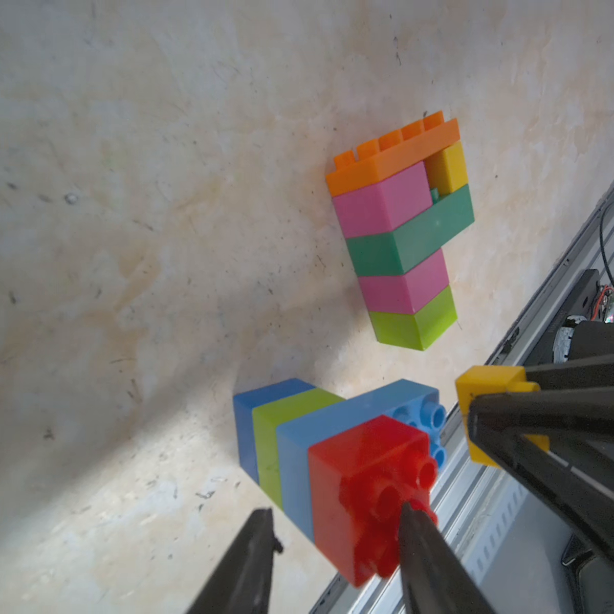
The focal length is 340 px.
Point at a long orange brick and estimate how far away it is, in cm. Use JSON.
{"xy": [405, 146], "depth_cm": 14.1}
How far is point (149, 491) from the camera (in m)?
0.12
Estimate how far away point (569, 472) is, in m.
0.10
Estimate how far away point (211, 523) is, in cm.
14.0
